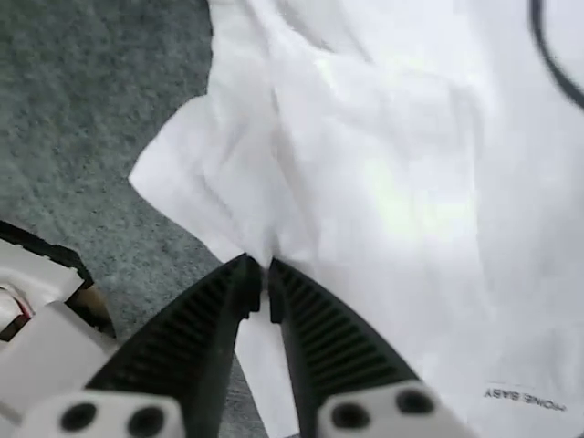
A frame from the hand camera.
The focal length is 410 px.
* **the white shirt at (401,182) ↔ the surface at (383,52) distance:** 4.1 cm
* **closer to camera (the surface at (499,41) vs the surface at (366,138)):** the surface at (499,41)
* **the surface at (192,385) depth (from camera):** 8.2 cm
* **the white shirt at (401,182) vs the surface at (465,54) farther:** the white shirt at (401,182)
